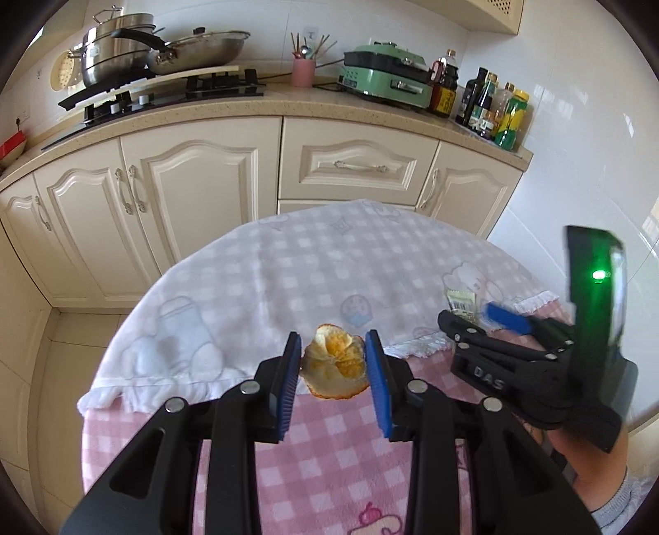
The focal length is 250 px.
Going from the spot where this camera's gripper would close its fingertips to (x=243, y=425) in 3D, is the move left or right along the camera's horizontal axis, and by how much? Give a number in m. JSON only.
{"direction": "left", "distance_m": 0.024}

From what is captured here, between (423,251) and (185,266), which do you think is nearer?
(185,266)

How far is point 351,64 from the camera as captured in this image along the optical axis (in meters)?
0.595

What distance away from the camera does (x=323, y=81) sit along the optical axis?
0.763m

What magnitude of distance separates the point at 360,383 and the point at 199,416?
6.9 centimetres

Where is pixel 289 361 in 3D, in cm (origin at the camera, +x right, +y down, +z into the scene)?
(-1.7, 3.4, 9.4)

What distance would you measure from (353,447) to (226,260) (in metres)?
0.186

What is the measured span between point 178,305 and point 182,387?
0.231ft

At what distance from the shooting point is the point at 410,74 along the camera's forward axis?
50.1cm

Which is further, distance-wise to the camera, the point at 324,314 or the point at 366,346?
the point at 324,314

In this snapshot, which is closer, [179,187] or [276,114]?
[276,114]

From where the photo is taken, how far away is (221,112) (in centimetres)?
41.1

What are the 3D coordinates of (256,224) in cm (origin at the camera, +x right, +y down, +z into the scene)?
(-8.1, -5.5, 26.2)

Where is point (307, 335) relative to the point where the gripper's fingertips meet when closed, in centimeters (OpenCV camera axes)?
(-1.7, 0.9, 5.1)

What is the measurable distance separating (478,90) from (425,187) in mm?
471

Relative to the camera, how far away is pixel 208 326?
17.1 centimetres

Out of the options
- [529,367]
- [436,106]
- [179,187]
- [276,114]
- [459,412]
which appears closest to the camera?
[459,412]

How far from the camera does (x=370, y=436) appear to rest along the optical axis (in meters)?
0.138

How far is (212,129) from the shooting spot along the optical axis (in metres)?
0.438

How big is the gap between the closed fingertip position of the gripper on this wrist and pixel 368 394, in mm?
59

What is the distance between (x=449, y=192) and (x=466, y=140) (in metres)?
0.180

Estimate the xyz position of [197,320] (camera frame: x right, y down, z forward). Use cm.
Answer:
(-10.2, 3.4, 17.2)

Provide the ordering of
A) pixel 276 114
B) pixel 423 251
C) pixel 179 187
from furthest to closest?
pixel 179 187
pixel 276 114
pixel 423 251

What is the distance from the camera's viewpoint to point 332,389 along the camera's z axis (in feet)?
0.343

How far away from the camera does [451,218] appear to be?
77.6 cm

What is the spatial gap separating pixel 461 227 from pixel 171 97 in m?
1.017

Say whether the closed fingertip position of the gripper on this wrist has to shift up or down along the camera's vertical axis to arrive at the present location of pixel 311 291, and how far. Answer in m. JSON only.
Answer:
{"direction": "up", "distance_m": 0.021}
